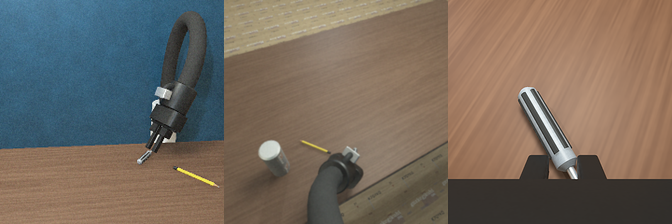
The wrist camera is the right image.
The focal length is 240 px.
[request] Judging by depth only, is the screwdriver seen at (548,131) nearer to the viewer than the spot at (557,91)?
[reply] yes
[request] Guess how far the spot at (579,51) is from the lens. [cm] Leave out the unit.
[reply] 17.8
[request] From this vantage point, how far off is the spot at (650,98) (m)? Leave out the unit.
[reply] 0.158
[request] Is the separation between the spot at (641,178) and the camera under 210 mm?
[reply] yes
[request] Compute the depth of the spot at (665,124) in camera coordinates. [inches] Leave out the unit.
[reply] 5.9
